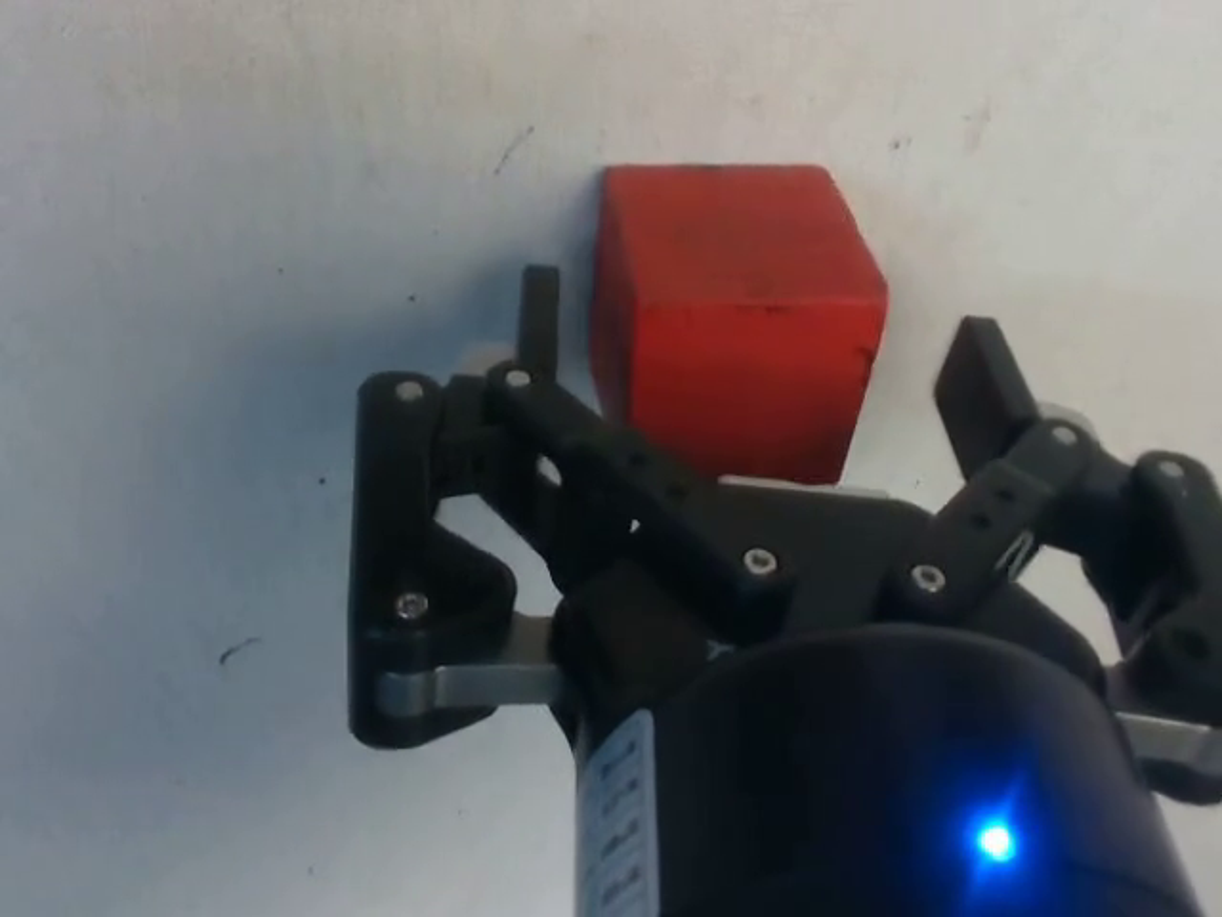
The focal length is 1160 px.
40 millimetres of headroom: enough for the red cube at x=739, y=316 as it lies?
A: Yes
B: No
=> B
